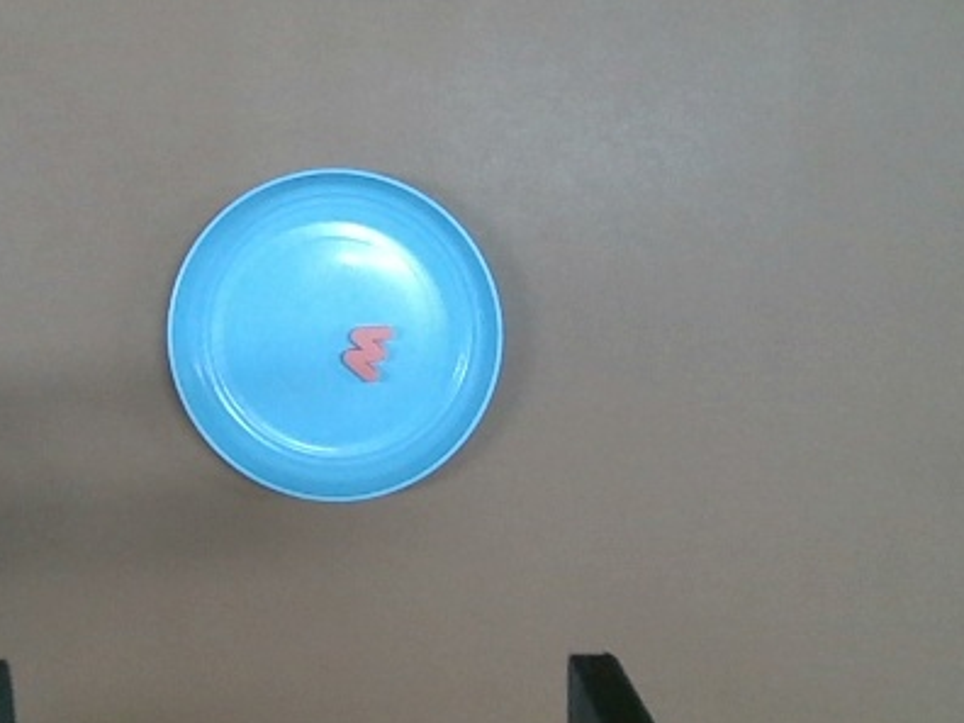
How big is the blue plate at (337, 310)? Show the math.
Physical size ≈ 19.8 cm
Edge pixels: (169, 335), (502, 335)
Size in pixels = 502 - 169 = 333 px
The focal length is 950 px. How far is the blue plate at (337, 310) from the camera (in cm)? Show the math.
Distance = focal length × physical size / size in pixels = 950 × 19.8 / 333 = 56.5 cm
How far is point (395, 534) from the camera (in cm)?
58.9
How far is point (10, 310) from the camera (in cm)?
58.6
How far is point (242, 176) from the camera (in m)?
0.572
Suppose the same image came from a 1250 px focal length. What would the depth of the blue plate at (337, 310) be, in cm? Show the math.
Distance = focal length × physical size / size in pixels = 1250 × 19.8 / 333 = 74.3 cm
